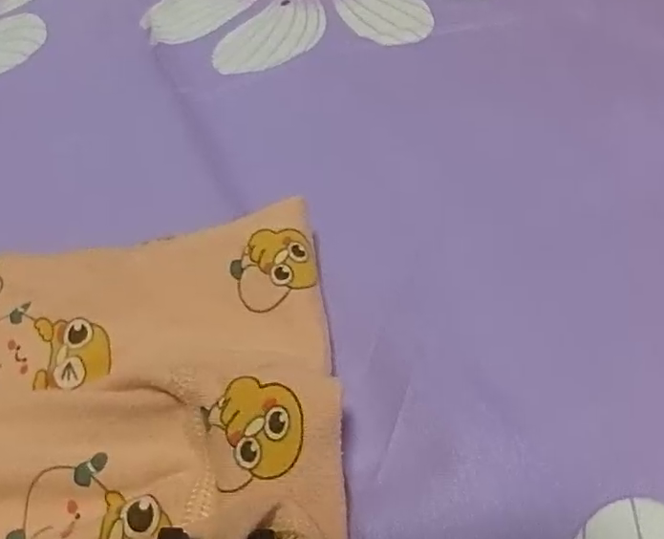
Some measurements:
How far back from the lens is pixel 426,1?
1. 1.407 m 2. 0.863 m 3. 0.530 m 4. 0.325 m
4. 0.325 m

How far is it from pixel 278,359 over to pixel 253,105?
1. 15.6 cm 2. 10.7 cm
1. 15.6 cm

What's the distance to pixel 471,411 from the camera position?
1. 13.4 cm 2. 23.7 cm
1. 13.4 cm

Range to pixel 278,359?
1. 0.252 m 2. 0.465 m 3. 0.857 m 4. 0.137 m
4. 0.137 m

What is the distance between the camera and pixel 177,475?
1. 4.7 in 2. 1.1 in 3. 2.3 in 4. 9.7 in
1. 4.7 in

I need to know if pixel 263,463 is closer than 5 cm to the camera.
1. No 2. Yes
1. No

